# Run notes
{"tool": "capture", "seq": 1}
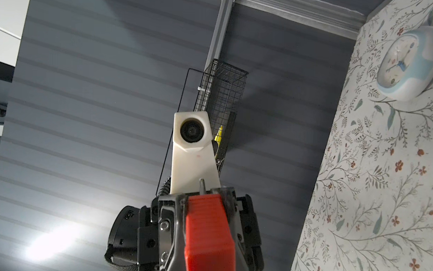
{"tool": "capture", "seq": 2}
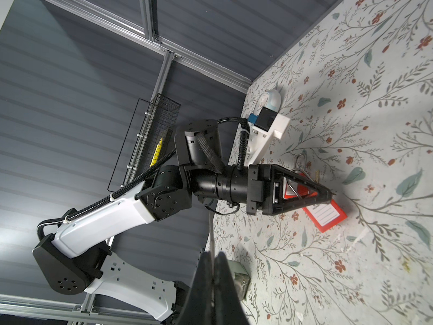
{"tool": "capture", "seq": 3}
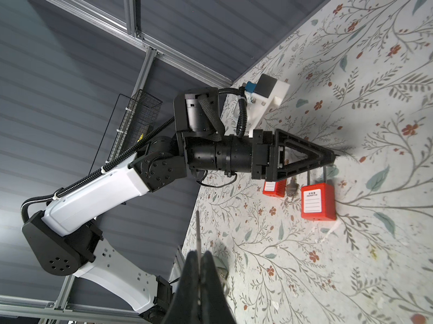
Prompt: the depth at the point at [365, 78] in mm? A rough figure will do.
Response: 282

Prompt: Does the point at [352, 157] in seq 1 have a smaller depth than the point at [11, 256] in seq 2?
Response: yes

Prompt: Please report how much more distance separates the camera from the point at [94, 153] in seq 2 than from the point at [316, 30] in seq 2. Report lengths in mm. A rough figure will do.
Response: 259

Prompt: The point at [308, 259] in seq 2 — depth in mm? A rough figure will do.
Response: 288

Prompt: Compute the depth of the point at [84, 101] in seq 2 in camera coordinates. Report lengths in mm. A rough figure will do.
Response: 688

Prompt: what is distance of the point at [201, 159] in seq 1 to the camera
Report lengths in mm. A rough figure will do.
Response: 210

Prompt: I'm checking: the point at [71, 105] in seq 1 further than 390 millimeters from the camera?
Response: yes

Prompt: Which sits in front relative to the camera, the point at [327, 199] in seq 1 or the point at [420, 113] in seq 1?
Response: point at [420, 113] in seq 1

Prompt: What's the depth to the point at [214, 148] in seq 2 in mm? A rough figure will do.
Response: 272

